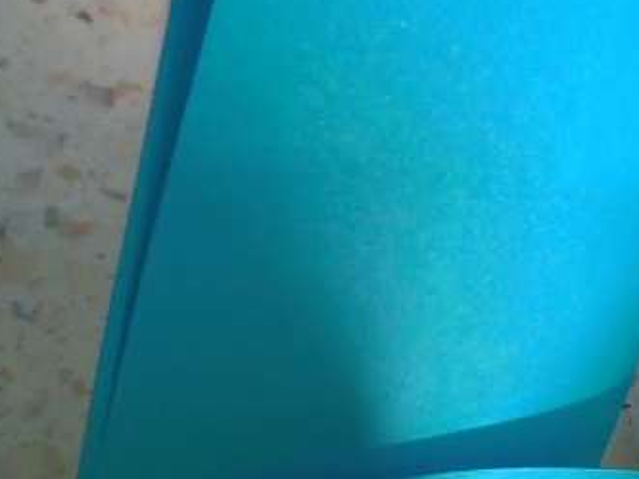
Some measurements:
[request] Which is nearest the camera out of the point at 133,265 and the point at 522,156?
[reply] point at 133,265
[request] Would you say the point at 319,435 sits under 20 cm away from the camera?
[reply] yes
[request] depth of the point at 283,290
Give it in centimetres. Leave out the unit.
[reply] 8.1
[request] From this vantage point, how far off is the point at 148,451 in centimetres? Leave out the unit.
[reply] 7.7
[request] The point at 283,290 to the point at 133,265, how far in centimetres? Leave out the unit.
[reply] 1.7
